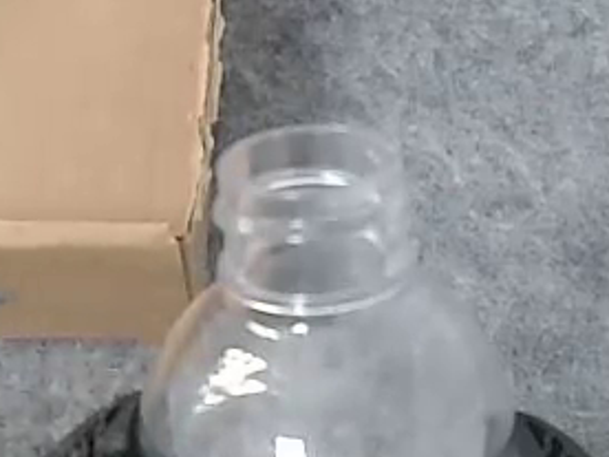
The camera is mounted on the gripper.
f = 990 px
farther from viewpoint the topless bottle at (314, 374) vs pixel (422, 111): Pixel (422, 111).
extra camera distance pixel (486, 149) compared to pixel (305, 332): 12.3 cm.
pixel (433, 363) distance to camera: 12.3 cm.
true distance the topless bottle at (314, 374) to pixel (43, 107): 15.1 cm.
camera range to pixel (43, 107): 24.8 cm.
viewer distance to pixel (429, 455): 11.9 cm.
